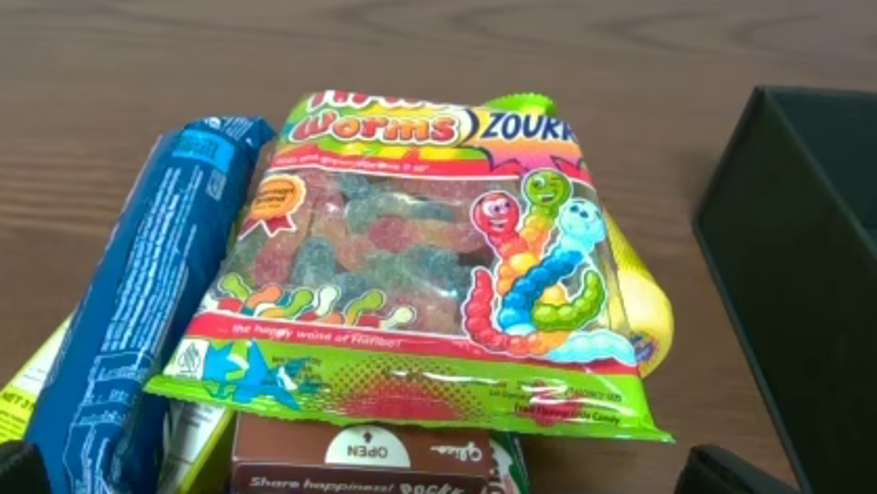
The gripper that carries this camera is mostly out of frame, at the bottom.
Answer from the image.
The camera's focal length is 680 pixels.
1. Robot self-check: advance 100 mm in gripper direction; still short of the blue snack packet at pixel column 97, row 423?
no
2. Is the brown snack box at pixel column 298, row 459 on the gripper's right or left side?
left
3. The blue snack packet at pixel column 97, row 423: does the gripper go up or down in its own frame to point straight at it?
down
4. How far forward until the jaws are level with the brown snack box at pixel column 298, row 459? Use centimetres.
7.4 cm
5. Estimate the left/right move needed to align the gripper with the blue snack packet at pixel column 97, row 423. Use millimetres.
left by 70 mm
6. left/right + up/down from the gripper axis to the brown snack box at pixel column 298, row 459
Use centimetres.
left by 1.6 cm; down by 6.7 cm
